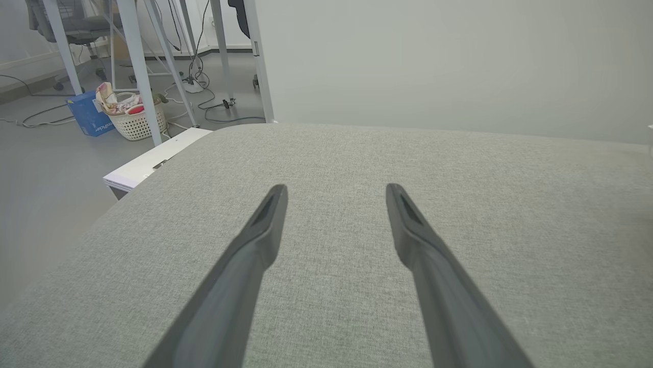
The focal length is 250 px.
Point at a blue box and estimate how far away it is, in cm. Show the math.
Location: (86, 112)
Edges: (79, 95), (100, 135)
Size in the image = sqrt((100 - 79)^2 + (135 - 95)^2) = 45 px
Real size: about 21.1 cm
Distance = focal length * real size / size in the image = 250 * 21.1 / 45 = 117.2 cm
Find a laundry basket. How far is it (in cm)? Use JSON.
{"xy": [135, 119], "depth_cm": 116.3}
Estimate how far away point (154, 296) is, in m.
0.20
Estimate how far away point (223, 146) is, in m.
0.39
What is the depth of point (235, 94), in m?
1.74
